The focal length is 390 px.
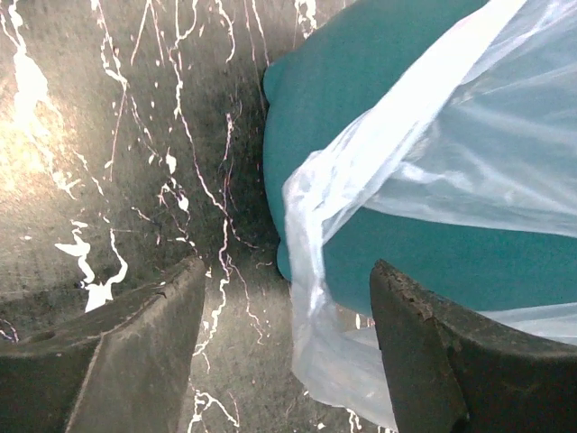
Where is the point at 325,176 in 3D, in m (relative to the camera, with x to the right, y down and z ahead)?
(0.011, -0.012, 0.116)

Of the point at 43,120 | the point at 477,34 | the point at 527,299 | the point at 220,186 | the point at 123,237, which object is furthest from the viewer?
the point at 220,186

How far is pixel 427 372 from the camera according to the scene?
8.7 cm

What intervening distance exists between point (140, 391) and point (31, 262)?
0.107 metres

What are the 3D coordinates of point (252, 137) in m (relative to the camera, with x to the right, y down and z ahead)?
(-0.022, -0.049, 0.243)

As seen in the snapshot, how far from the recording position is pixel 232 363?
0.232 meters

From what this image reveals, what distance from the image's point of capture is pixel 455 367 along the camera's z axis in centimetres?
7.3

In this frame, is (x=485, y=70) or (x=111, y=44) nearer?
(x=485, y=70)

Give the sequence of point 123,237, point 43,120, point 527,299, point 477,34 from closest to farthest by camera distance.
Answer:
point 477,34
point 527,299
point 43,120
point 123,237

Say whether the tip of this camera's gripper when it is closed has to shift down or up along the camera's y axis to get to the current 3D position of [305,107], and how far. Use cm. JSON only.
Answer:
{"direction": "up", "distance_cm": 7.3}

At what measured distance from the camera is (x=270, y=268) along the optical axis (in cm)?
25.3

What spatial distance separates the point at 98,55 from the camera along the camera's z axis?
18.0 centimetres

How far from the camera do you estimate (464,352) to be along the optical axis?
6.9 cm

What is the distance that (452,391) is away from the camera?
2.91 inches

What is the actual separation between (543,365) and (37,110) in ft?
0.625

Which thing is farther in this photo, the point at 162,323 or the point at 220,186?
the point at 220,186

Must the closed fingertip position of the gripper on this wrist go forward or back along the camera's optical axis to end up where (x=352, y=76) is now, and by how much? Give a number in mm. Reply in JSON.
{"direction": "forward", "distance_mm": 22}

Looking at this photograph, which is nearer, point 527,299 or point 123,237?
point 527,299

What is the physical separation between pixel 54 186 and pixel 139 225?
4.1 centimetres

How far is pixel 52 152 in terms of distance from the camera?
6.60 inches

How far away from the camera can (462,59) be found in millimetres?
103

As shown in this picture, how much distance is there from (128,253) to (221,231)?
5.5 cm

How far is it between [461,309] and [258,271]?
0.537 feet

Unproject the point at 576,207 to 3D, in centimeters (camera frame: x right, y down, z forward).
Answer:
(8.2, -0.2, 10.9)

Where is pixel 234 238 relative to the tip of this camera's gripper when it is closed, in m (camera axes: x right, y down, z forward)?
(-0.031, -0.006, 0.084)

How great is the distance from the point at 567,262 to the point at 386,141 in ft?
0.213

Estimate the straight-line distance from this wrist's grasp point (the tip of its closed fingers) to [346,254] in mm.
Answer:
33
